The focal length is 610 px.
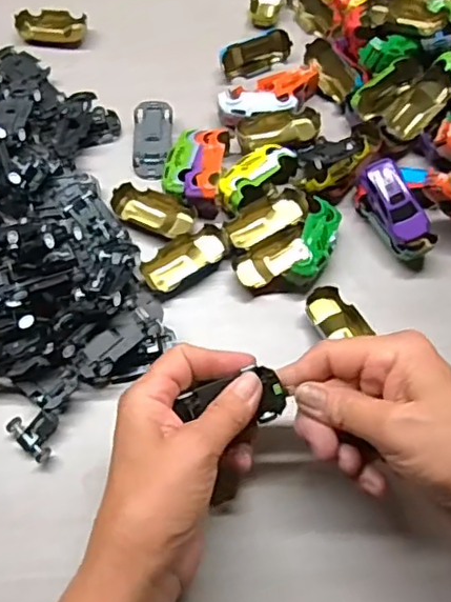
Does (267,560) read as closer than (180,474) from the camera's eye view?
No

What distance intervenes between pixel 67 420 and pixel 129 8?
38.3 cm

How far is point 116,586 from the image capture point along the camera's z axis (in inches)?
10.98

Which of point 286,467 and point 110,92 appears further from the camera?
point 110,92

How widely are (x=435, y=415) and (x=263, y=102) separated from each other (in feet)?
0.94

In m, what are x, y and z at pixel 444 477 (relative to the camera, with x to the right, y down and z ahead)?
(0.099, 0.079, 0.292)

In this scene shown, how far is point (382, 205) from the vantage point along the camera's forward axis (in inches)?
16.94

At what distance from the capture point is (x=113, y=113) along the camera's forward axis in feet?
1.62

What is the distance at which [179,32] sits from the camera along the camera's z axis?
54.2cm

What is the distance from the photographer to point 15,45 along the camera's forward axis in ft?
1.71

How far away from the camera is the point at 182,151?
0.45m

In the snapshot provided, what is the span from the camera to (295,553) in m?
0.36

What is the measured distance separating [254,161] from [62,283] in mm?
167

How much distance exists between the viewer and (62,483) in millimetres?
374

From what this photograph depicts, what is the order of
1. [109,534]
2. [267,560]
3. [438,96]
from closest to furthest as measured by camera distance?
1. [109,534]
2. [267,560]
3. [438,96]

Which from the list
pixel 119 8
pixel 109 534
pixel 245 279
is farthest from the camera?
pixel 119 8

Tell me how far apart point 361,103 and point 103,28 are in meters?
0.24

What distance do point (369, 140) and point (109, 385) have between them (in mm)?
264

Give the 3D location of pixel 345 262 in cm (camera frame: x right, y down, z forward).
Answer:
(8.6, -2.8, 45.1)

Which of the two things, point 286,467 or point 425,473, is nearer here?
point 425,473

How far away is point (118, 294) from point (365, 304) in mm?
174

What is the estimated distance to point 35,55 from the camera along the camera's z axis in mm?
515

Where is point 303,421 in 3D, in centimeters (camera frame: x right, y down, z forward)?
(4.1, 6.4, 33.8)
